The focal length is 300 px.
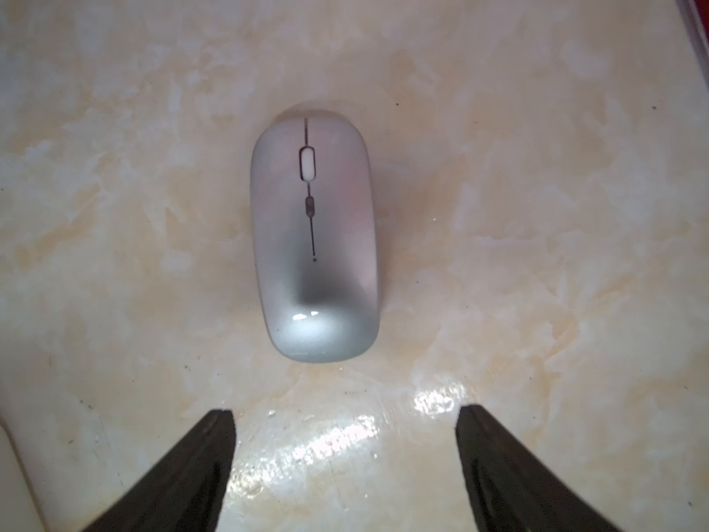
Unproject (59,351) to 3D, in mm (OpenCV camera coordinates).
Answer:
(-164, 44, 157)

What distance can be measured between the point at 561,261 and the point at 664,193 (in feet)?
0.20

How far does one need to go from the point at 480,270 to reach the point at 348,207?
0.08 meters

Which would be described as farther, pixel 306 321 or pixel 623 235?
pixel 623 235

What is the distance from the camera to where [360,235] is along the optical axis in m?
0.14

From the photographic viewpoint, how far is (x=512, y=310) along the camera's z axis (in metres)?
0.16

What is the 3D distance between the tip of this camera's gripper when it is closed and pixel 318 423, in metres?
0.07

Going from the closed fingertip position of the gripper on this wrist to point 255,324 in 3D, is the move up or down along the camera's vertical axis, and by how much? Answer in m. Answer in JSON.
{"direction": "up", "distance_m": 0.020}

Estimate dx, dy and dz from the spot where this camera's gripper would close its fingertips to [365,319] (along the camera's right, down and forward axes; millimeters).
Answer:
(9, -26, 46)

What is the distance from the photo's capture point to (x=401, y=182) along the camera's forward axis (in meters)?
0.16

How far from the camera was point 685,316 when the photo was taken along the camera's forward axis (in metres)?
0.16

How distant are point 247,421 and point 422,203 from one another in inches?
5.73

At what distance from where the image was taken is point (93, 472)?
161mm

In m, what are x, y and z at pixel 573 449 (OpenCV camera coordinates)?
(0.117, 0.091, 0.166)

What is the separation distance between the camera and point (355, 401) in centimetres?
16.2

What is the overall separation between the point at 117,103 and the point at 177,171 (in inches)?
1.81

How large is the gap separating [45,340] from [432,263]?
0.22 metres

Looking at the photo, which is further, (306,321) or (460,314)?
(460,314)

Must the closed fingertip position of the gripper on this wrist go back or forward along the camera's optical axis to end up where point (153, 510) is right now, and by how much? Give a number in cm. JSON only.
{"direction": "back", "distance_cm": 3.5}

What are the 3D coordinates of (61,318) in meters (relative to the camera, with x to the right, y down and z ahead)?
(-0.162, 0.027, 0.156)

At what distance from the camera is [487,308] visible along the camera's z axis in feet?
0.53

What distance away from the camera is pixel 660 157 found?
0.519ft

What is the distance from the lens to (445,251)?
0.520 ft

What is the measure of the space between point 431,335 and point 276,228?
0.10 meters
